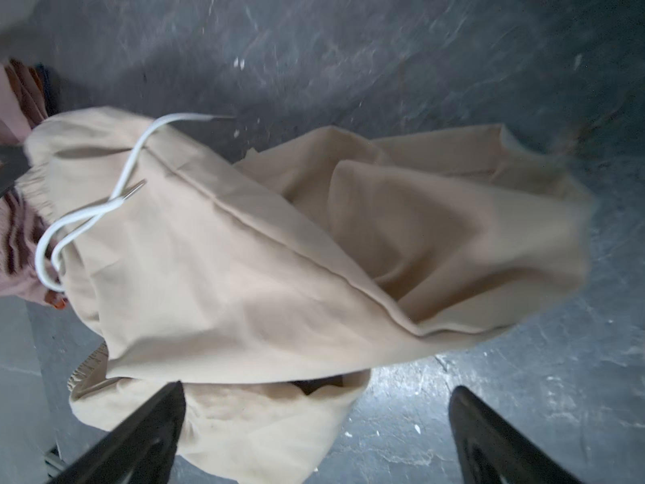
Input: Turning the picture 90 degrees clockwise into portrait, which half would hold the white drawstring, the top or bottom?
Output: top
Input: From the camera's view, is it false that the white drawstring is to the right of the gripper?
Output: yes
